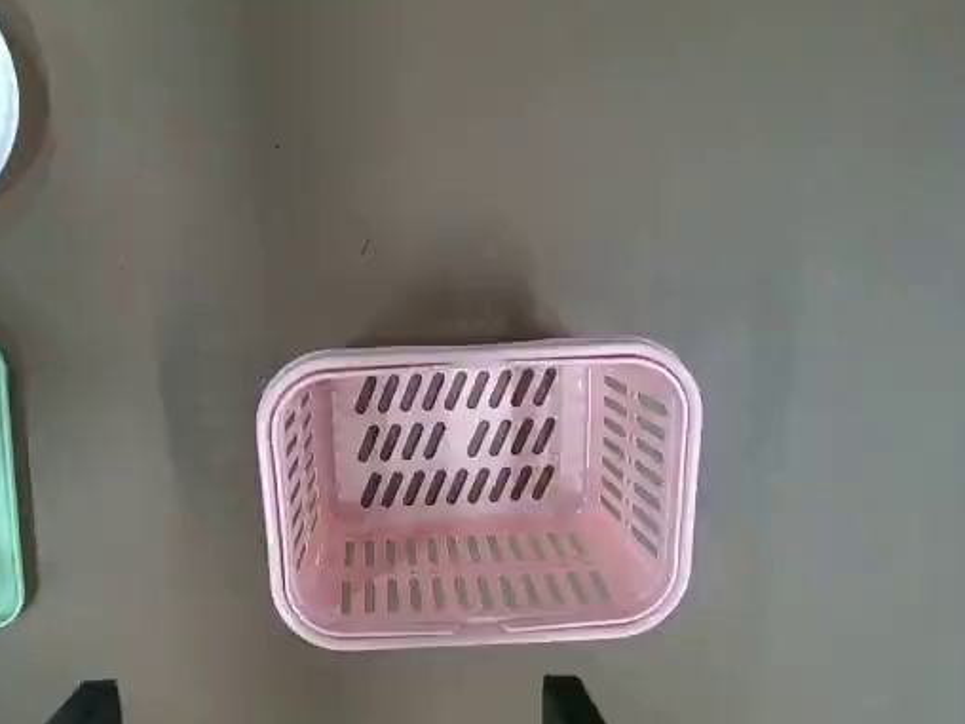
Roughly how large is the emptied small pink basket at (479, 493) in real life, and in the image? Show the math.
Actual size ≈ 27.2 cm
Opposite edges: (265, 504), (694, 484)
Size in the image = sqrt((694 - 265)^2 + (504 - 484)^2) = 429 px
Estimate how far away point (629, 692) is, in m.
0.667
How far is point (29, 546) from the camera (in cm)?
63.9
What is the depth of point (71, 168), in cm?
55.9
